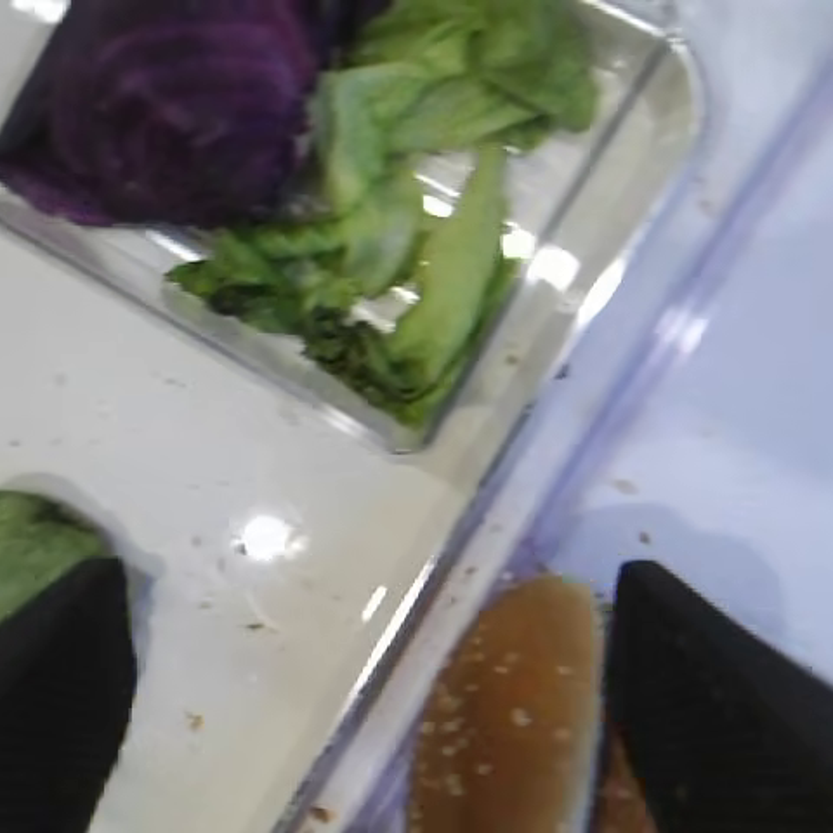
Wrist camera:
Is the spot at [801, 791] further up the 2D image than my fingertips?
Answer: No.
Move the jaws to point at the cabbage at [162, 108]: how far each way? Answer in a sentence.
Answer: Shift it 58 millimetres left and 60 millimetres up.
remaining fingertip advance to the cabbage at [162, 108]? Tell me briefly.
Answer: 155 millimetres more.
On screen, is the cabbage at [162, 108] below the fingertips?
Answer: No.
